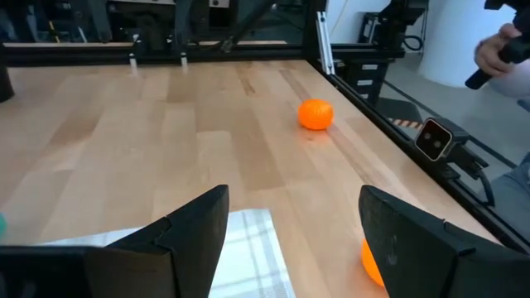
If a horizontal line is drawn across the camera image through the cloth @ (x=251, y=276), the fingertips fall above it.
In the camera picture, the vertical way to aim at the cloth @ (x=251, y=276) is down.
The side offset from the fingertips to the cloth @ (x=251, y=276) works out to 2 cm left.
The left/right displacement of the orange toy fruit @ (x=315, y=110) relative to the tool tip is 6 cm right.
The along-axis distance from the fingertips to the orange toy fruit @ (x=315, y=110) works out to 29 cm.
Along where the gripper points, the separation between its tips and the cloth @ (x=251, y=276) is 7 cm.
